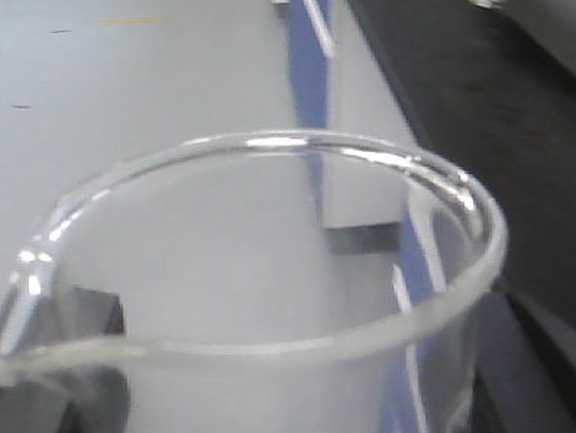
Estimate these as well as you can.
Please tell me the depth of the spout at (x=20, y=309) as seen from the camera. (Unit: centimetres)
It's roughly 9.9cm from the lens.
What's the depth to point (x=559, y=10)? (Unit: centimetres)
Approximately 71.9cm.
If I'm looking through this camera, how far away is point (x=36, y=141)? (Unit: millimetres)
2100mm from the camera.
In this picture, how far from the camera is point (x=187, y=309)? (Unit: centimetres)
Its depth is about 12.9cm.
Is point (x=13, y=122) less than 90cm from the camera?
No
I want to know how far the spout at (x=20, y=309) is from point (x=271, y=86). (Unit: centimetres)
roughly 231.4cm
